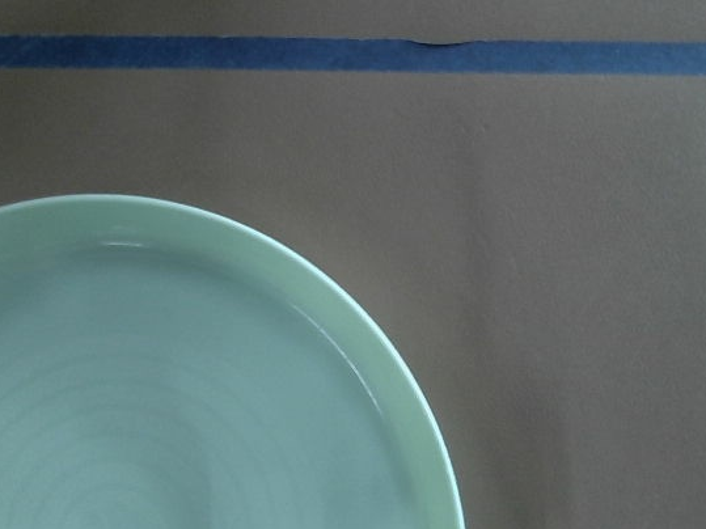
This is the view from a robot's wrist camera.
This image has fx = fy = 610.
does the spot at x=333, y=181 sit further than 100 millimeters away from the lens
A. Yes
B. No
A
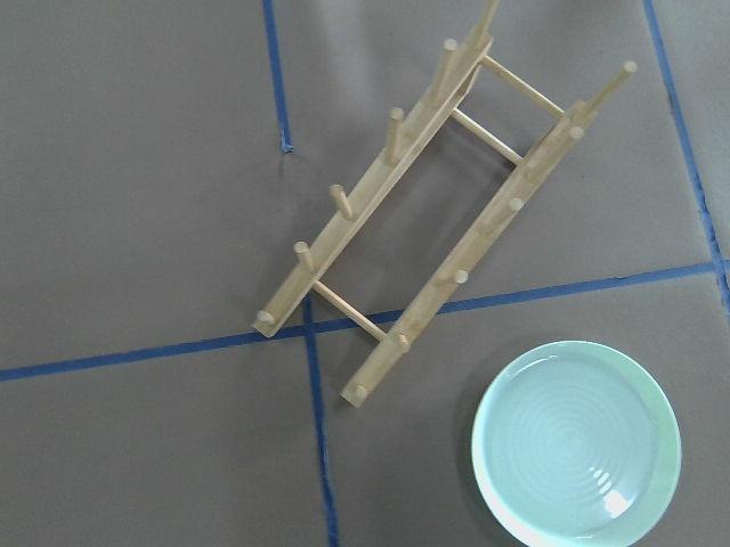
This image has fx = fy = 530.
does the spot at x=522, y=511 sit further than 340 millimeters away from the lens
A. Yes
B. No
A
